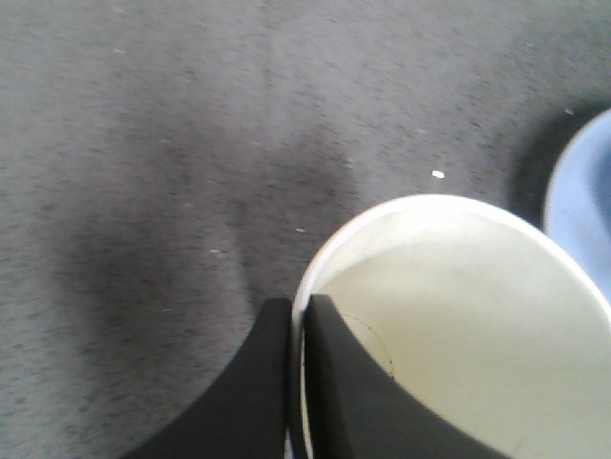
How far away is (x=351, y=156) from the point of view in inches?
12.22

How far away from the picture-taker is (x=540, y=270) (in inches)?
4.99

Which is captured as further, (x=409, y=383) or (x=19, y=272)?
(x=19, y=272)

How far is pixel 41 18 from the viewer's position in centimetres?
33.3

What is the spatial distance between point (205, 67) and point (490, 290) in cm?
25.4

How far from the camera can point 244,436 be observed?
0.208 feet

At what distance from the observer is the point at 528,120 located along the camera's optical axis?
1.077 feet

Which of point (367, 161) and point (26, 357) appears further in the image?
point (367, 161)

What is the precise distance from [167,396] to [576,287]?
0.668 ft

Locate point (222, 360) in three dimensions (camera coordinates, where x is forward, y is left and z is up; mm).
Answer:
(258, 37, -81)

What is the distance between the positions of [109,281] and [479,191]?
234mm

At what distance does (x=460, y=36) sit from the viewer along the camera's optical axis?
13.86 inches

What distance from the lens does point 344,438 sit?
0.06m

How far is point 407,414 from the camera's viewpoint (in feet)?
0.23

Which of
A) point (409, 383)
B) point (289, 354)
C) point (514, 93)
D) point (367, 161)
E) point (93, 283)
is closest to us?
point (289, 354)

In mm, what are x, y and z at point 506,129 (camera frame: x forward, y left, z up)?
(325, -148, 56)

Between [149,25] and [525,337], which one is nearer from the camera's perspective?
[525,337]

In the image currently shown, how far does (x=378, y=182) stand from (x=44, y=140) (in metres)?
0.21

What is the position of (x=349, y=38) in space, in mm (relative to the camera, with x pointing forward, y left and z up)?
(345, -43, 125)

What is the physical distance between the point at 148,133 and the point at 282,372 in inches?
9.95

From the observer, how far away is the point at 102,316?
10.35 inches

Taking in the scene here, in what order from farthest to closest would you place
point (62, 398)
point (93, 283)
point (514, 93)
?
point (514, 93)
point (93, 283)
point (62, 398)

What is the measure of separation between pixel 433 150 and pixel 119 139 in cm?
20.5
